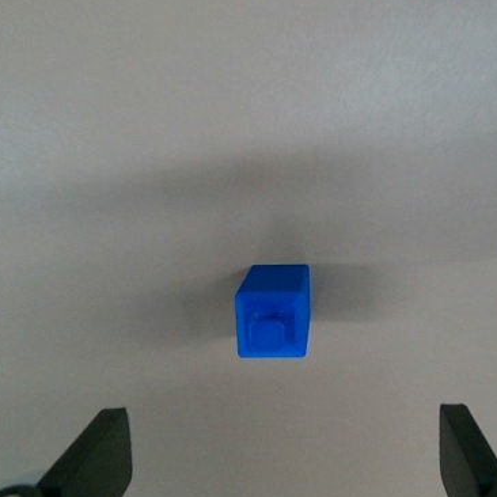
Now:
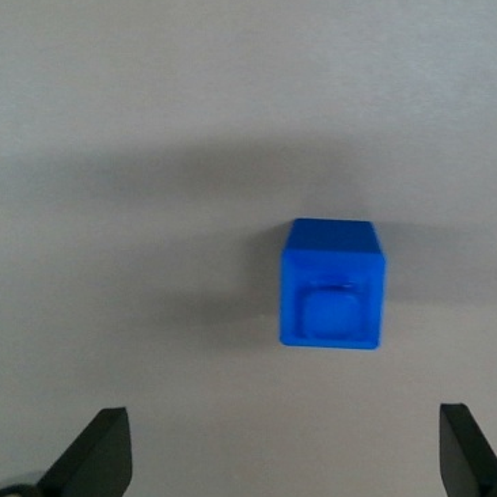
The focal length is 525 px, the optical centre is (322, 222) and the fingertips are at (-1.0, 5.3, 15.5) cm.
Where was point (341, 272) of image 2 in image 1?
[275, 305]
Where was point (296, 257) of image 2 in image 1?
[245, 297]
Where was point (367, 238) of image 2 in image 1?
[295, 281]
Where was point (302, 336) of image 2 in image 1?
[252, 350]
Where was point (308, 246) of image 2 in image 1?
[253, 289]
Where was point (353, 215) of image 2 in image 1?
[294, 260]
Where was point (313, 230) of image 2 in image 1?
[260, 274]
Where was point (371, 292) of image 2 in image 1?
[297, 319]
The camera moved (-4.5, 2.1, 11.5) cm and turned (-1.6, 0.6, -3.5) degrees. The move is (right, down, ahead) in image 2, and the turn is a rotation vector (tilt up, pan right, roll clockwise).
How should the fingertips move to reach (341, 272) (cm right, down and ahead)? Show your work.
Same point in image 1: (275, 305)
Lens distortion: small
Without the rotation = (275, 305) rotated by (1.6, -0.6, 3.5) degrees = (265, 287)
Shift in x = 265 - 341 = -76 px
Pixels from centre = 265 - 322 = -57 px
Depth = (focal length × move right - pixels from centre × move ahead) / shift = (525 × (-4.5) - (-57) × 11.5) / (-76) = (-2362.5 - (-655.5)) / (-76) = -1707 / (-76) = 22.5 cm
Right of the camera = (x - centre x) × depth / focal length = (341 - 322) × 22.5 / 525 = 0.8 cm
Down from the camera = (y - centre y) × depth / focal length = (272 - 222) × 22.5 / 525 = 2.1 cm
Offset = (right, down, depth) - fingertips = (0.8, 2.1, 22.5) - (-1.0, 5.3, 15.5) = (1.8, -3.2, 7.0) cm
Between the fingers? no
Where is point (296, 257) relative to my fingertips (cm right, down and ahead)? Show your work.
Same point in image 1: (245, 297)
Lens distortion: small
Without the rotation = (245, 297) rotated by (1.6, -0.6, 3.5) degrees = (236, 277)
Shift in x = 236 - 296 = -60 px
Pixels from centre = 236 - 322 = -86 px
Depth = (focal length × move right - pixels from centre × move ahead) / shift = (525 × (-4.5) - (-86) × 11.5) / (-60) = (-2362.5 - (-989)) / (-60) = -1373.5 / (-60) = 22.9 cm
Right of the camera = (x - centre x) × depth / focal length = (296 - 322) × 22.9 / 525 = -1.1 cm
Down from the camera = (y - centre y) × depth / focal length = (257 - 222) × 22.9 / 525 = 1.5 cm
Offset = (right, down, depth) - fingertips = (-1.1, 1.5, 22.9) - (-1.0, 5.3, 15.5) = (-0.1, -3.8, 7.4) cm
Between the fingers? no
